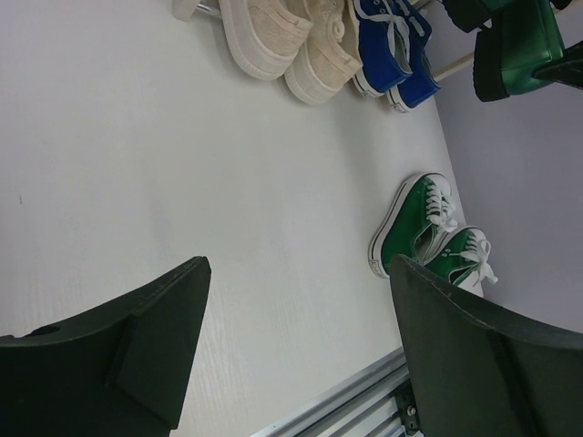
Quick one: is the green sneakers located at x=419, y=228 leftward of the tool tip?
No

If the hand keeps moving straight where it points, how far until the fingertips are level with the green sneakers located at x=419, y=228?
Approx. 265 mm

